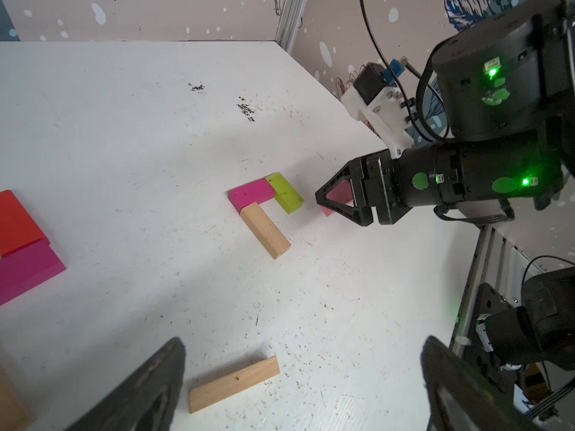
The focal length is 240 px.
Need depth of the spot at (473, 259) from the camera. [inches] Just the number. 18.7
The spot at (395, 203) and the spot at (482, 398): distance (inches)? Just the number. 7.4
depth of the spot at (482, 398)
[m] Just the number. 0.064
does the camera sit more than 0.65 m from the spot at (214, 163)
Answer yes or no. No.
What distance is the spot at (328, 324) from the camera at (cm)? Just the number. 28.9
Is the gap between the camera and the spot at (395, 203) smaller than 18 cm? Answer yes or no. No.
